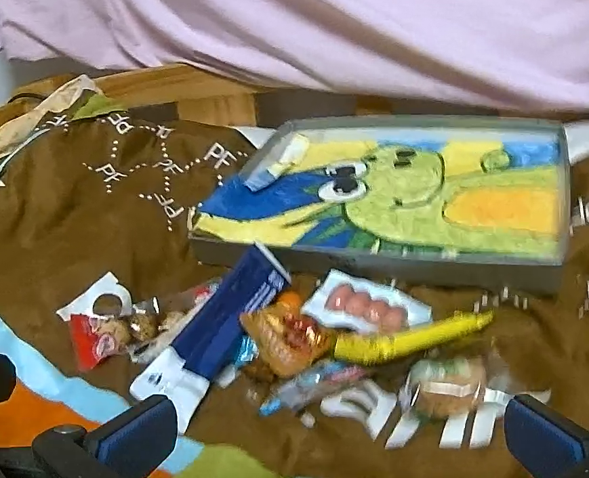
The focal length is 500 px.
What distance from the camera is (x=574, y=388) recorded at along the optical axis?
26.1 centimetres

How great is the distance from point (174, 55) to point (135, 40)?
8.3cm

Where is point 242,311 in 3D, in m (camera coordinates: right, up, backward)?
(-0.039, -0.053, -0.367)

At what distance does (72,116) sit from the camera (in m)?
0.57

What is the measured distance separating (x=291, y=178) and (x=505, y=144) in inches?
10.06

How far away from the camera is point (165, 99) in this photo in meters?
0.71

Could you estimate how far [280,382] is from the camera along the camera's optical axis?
1.092 ft

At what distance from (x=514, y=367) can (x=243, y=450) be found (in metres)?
0.18

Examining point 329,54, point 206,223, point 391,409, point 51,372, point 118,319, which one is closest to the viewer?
point 391,409

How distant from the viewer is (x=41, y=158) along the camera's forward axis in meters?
0.50

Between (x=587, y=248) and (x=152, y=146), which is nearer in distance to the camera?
(x=587, y=248)

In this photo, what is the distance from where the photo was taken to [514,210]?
45.1cm

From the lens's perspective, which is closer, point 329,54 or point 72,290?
point 72,290

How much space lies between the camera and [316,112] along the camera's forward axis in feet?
2.22

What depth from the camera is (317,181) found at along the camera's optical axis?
1.906 ft

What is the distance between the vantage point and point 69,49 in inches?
27.75

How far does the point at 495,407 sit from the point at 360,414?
80 millimetres

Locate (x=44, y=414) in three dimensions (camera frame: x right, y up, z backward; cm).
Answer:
(-17.1, -11.3, -29.6)

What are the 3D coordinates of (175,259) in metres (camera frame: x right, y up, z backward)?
(-0.121, -0.020, -0.502)

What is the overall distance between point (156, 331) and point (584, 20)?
0.60 meters

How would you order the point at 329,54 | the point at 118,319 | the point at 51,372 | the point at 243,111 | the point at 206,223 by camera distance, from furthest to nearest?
the point at 243,111, the point at 329,54, the point at 206,223, the point at 118,319, the point at 51,372

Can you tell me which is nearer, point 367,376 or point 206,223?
point 367,376

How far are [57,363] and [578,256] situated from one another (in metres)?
0.43
